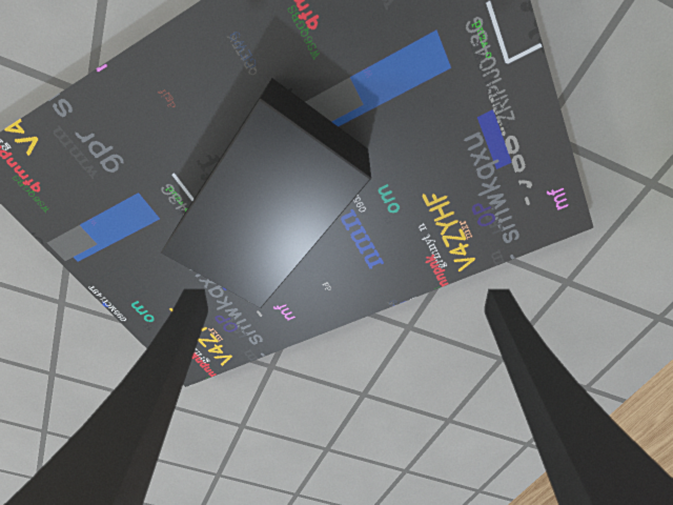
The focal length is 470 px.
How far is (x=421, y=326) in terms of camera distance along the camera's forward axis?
24.6 cm

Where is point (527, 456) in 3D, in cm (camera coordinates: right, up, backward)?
(12.2, -13.0, -30.4)

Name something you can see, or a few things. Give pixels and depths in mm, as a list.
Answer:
- block [269,197]: 164 mm
- book [367,72]: 169 mm

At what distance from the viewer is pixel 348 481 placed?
1.057 ft

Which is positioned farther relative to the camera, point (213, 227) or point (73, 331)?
point (73, 331)

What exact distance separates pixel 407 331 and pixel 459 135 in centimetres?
11.0

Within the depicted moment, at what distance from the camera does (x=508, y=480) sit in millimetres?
318

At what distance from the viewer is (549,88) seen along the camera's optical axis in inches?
6.73

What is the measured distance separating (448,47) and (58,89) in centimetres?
14.8

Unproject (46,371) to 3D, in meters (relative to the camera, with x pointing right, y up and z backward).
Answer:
(-0.164, -0.068, -0.269)

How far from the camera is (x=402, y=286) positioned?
0.721 ft

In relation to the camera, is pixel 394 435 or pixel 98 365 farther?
pixel 394 435

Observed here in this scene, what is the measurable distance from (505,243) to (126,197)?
6.37 inches

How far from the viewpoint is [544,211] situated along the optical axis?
7.78 inches

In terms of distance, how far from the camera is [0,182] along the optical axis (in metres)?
0.195

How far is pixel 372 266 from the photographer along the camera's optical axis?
214 millimetres

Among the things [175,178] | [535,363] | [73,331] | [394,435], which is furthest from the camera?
[394,435]

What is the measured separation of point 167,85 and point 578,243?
187mm
